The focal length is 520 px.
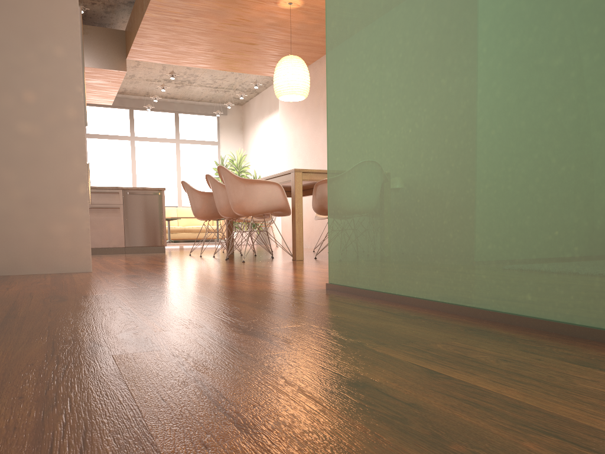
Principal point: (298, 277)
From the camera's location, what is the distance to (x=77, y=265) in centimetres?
358

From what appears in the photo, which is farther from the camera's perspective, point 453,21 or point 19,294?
point 19,294

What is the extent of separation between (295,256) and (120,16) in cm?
524

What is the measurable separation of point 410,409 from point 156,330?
0.82 meters

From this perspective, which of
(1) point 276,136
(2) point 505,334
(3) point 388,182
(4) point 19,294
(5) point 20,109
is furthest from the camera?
(1) point 276,136

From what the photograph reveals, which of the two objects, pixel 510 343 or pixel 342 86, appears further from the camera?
pixel 342 86

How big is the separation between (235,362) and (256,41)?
22.3 feet

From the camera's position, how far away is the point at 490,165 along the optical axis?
4.60ft

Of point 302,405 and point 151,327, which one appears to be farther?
point 151,327

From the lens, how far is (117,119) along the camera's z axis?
38.3ft

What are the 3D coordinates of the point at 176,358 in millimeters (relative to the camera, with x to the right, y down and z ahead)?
(-244, 162, 1045)

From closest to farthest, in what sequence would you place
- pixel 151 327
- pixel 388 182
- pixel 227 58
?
pixel 151 327, pixel 388 182, pixel 227 58

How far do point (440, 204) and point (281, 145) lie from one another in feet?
25.6

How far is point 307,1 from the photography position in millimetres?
5762

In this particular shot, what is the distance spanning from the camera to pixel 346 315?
5.06ft

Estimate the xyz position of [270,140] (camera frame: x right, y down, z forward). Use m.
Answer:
(-0.62, -2.98, 11.37)

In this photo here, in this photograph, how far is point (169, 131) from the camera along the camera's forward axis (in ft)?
39.9

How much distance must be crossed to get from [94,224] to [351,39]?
566cm

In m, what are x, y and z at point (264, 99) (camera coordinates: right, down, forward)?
(-0.76, -3.96, 11.55)

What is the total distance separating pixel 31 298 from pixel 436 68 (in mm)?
1738

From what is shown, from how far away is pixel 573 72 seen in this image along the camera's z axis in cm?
117

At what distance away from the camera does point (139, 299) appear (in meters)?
2.02

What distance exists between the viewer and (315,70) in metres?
7.79
